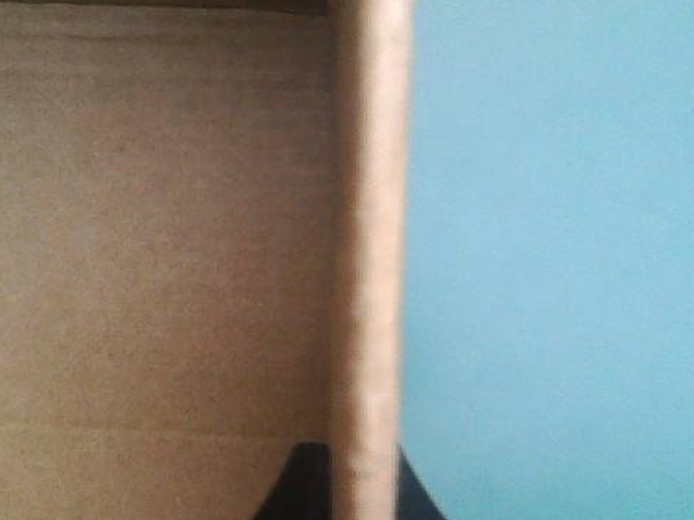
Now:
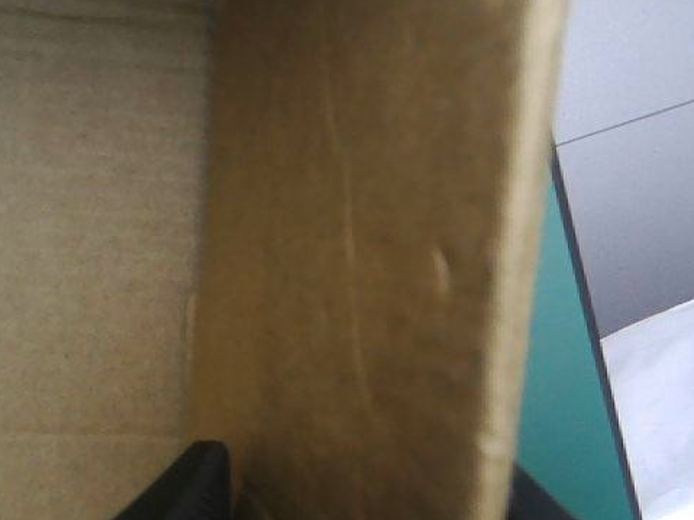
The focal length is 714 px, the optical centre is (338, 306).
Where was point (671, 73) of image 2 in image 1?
out of view
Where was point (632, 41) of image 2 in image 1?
out of view
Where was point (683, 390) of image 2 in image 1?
out of view
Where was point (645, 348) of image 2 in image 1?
out of view
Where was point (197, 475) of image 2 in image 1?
on the gripper
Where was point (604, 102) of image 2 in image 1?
out of view
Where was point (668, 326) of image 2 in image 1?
out of view
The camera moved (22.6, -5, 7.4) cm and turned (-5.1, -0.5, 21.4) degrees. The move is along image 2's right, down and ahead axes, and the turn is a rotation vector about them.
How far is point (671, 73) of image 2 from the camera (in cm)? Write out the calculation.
Same point in image 1: out of view, so can't triangulate
Depth by eye: about 29.4 cm
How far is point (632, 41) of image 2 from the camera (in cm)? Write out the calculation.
Same point in image 1: out of view, so can't triangulate
Depth by eye: about 29.1 cm
